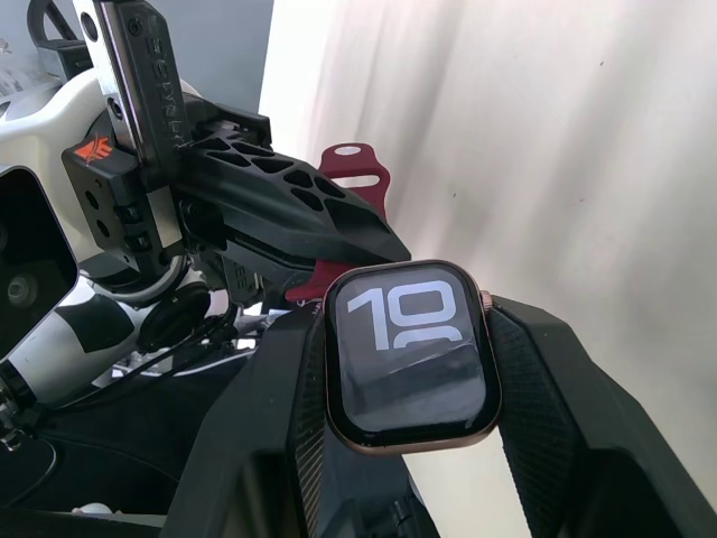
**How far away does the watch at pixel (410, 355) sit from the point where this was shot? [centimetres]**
about 8.8 centimetres

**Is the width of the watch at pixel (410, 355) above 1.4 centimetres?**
yes

